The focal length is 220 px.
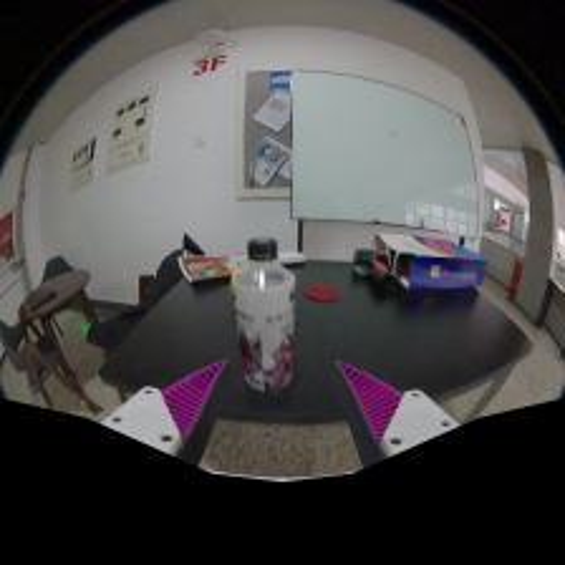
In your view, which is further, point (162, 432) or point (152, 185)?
point (152, 185)

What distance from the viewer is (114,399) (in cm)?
86.8

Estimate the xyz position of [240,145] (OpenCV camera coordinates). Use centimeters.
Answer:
(-27.7, -90.0, 123.2)

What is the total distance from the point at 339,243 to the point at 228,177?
878mm

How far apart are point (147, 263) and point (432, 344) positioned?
75.32 inches

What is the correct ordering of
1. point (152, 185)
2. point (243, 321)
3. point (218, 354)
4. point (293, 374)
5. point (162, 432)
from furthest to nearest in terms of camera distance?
point (152, 185) → point (218, 354) → point (293, 374) → point (243, 321) → point (162, 432)

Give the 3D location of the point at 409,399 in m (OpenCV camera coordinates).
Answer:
(0.067, 0.063, 0.090)

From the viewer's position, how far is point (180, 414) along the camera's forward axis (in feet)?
0.270

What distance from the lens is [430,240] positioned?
2.455ft

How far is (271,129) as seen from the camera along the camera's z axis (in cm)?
118.8

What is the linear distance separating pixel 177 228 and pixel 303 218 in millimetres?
1004

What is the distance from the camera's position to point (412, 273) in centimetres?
55.4

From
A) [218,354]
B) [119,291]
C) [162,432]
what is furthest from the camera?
[119,291]

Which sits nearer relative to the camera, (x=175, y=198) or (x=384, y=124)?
(x=384, y=124)

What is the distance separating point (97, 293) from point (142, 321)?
2.191 meters

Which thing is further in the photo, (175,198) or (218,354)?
(175,198)

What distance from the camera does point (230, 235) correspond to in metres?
1.498

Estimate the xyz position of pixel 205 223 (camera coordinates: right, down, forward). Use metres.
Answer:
(-0.550, -0.417, 1.466)

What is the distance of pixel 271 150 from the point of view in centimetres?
124.6

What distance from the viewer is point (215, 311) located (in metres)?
0.451

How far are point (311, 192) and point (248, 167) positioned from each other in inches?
23.09

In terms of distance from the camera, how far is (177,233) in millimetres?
1493

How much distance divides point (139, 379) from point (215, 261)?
540mm
